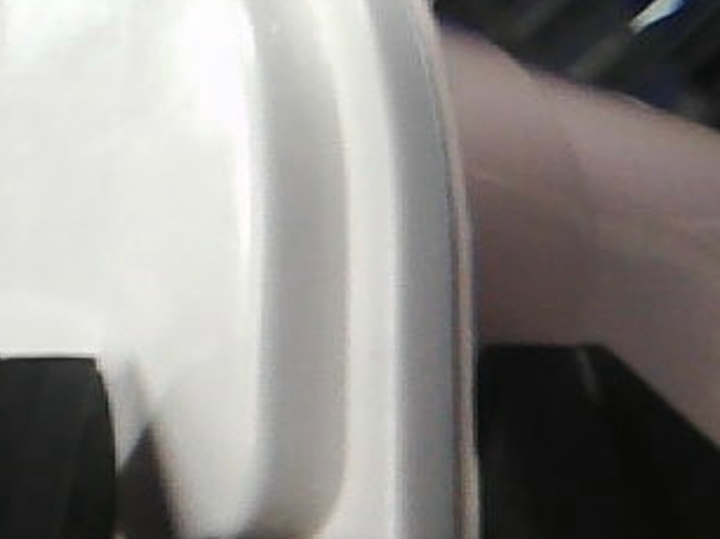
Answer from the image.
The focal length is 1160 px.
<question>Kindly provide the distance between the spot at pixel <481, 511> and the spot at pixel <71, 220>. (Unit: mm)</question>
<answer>58</answer>
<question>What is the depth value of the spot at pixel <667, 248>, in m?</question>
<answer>0.166</answer>
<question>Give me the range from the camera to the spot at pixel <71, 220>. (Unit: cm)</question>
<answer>13.4</answer>
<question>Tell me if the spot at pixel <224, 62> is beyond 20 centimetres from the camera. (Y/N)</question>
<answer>N</answer>
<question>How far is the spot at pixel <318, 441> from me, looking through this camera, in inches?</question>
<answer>4.2</answer>
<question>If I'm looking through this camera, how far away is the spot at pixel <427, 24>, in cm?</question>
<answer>11.1</answer>
